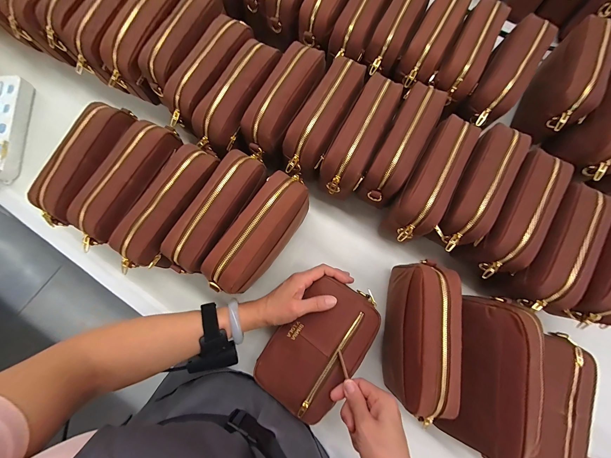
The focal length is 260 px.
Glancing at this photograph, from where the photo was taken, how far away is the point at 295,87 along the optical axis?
408 mm

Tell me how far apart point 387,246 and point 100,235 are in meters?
0.457

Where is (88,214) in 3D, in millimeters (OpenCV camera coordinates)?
(-299, -20, 360)

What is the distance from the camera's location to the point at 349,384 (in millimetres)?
352

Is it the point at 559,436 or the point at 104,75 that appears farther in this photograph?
the point at 104,75

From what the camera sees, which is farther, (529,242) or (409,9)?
(409,9)

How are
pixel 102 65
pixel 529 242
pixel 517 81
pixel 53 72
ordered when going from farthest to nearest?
1. pixel 53 72
2. pixel 102 65
3. pixel 517 81
4. pixel 529 242

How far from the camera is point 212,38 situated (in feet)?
1.395

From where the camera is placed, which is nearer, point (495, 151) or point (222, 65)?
point (495, 151)

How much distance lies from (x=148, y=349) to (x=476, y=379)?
42.7 centimetres

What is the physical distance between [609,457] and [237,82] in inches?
58.80

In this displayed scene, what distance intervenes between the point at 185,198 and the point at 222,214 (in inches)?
2.38

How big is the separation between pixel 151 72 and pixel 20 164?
1.090 feet

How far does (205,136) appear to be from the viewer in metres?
0.414

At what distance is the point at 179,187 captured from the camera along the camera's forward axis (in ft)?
1.215

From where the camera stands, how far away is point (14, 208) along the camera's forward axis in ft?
1.661

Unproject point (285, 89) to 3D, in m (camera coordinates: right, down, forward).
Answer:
(-0.031, -0.216, 0.405)

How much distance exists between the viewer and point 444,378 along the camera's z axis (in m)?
0.319

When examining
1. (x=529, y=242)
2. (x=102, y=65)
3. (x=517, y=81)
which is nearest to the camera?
(x=529, y=242)

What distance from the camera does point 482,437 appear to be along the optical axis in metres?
0.331

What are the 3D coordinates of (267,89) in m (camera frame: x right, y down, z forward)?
(-0.059, -0.215, 0.403)

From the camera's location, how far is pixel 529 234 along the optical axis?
1.169 feet

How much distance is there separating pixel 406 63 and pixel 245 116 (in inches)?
11.25
